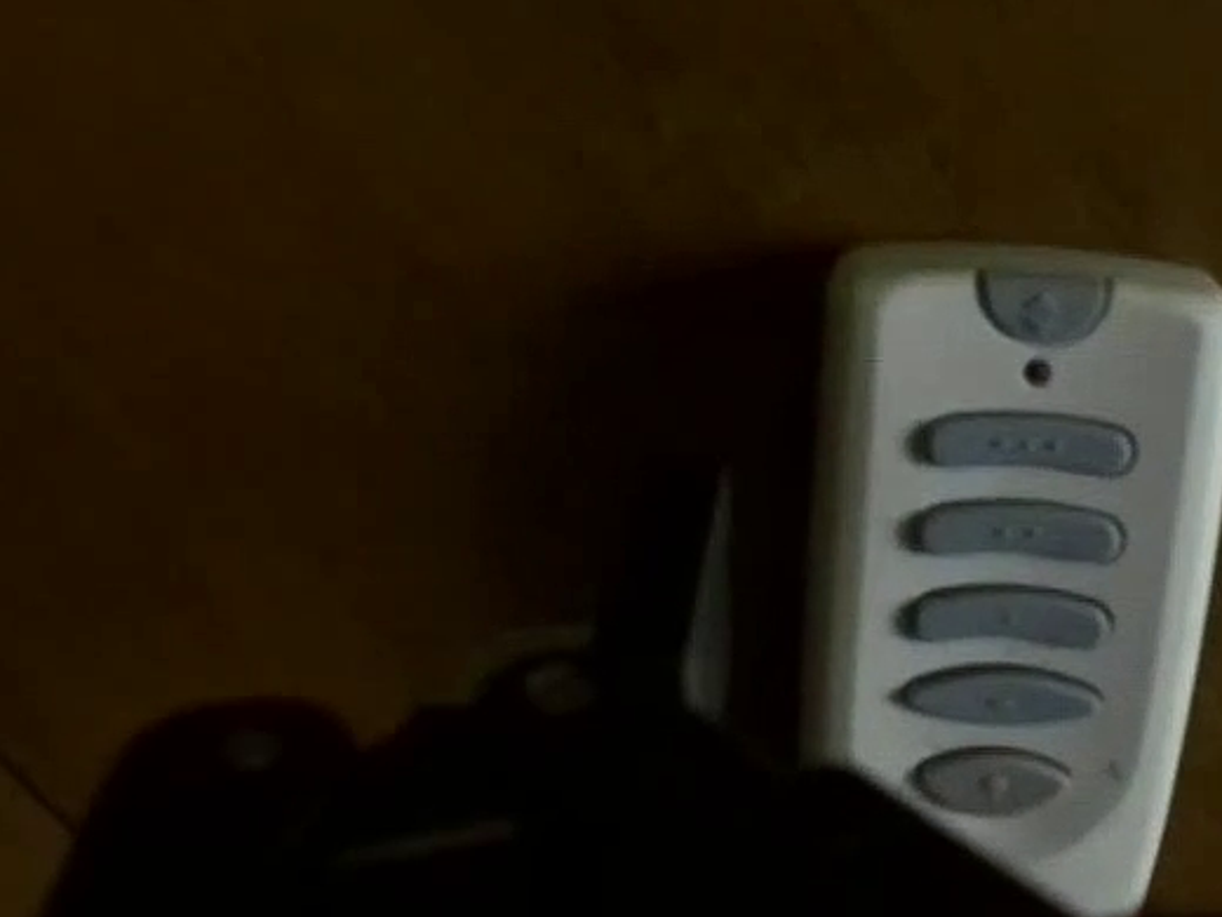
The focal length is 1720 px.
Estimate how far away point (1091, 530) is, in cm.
21.3
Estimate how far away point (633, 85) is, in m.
0.209
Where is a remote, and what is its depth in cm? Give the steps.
Location: (1016, 527)
Edges: (811, 550), (1207, 601)
Apparent size = sqrt((1207 - 811)**2 + (601 - 550)**2) = 399 px
Real size ~ 5.1 cm
Distance = focal length * real size / apparent size = 1720 * 5.1 / 399 = 22.0 cm
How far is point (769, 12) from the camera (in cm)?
20.6
